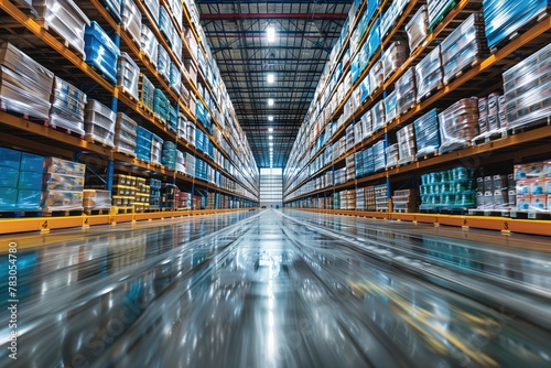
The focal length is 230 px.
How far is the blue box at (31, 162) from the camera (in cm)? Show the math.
Opposite edges: (20, 162), (44, 162)
Real span ≈ 24.9 cm
Apparent span = 44 - 20 = 24 px
Depth = focal length × real span / apparent span = 230 × 24.9 / 24 = 238.6 cm
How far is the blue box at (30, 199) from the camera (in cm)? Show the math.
Opposite edges: (16, 199), (41, 199)
Real span ≈ 24.8 cm
Apparent span = 41 - 16 = 25 px
Depth = focal length × real span / apparent span = 230 × 24.8 / 25 = 228.2 cm
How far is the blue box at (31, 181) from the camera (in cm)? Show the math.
Opposite edges: (18, 180), (42, 180)
Real span ≈ 24.8 cm
Apparent span = 42 - 18 = 24 px
Depth = focal length × real span / apparent span = 230 × 24.8 / 24 = 237.7 cm
